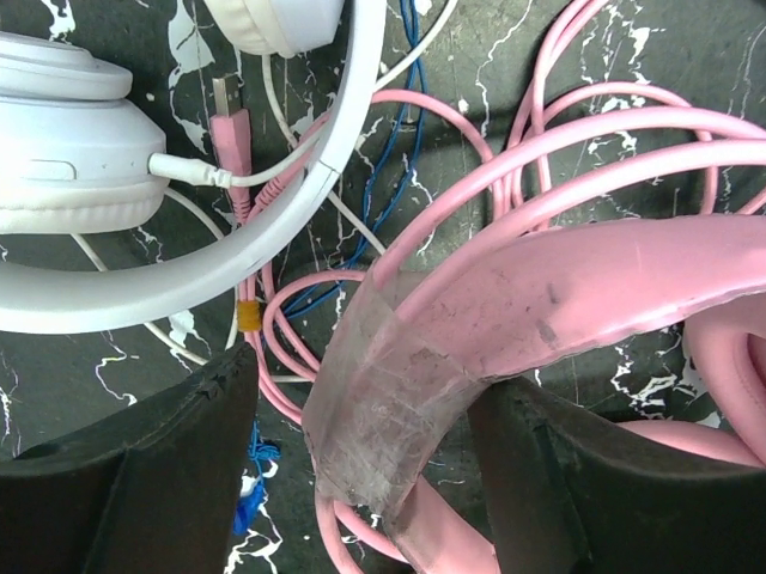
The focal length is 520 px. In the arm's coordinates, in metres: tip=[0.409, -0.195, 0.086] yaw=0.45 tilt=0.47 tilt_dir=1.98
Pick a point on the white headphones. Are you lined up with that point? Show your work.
White headphones: pixel (19, 146)
Where the gripper would land: (359, 353)
Offset right in the picture ≈ -0.079 m
Offset up in the picture ≈ 0.059 m
Picture right, in the arm's axes = (cos(yaw), sin(yaw)) = (cos(0.45), sin(0.45)) = (0.900, 0.435)
Picture up, in the arm's axes = (-sin(yaw), cos(yaw)) = (-0.435, 0.900)
Move = offset right × picture right + offset up × picture up = -0.079 × (0.900, 0.435) + 0.059 × (-0.435, 0.900) = (-0.097, 0.019) m
New position = tip + move = (0.409, -0.195) + (-0.097, 0.019) = (0.312, -0.176) m
Length of the move = √((-0.097)² + 0.019²) = 0.099 m
Lined up (within 0.02 m)? 0.099 ≥ 0.02, so no
